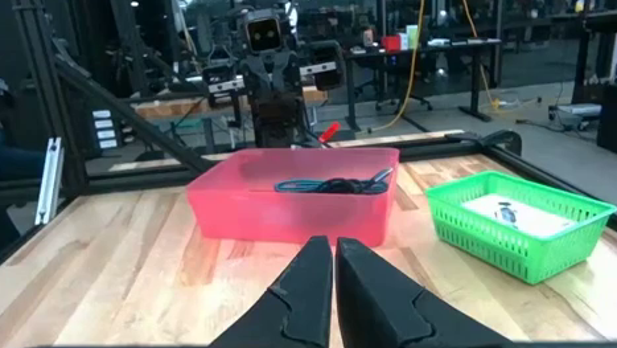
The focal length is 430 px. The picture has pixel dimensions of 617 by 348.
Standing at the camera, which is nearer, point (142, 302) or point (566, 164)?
point (142, 302)

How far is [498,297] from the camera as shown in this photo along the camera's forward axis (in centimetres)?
39.3

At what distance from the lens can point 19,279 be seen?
19.13 inches

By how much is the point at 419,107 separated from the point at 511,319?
4138mm

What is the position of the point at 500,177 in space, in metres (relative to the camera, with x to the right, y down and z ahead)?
(0.231, 0.005, 0.524)

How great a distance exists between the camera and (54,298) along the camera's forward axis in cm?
44.4

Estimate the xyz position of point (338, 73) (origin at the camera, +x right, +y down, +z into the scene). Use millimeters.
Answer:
(40, -133, 574)

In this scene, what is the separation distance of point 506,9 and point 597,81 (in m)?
1.088

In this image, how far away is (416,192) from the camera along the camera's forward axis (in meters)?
0.641

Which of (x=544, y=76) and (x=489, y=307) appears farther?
(x=544, y=76)

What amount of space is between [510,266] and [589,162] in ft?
9.860

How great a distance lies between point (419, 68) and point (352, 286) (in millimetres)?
4348

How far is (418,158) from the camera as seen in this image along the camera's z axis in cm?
78.1

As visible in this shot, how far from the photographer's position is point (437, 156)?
2.574 feet

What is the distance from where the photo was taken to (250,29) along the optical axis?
1.829 feet

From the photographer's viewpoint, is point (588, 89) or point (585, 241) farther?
point (588, 89)

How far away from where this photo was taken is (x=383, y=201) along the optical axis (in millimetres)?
471
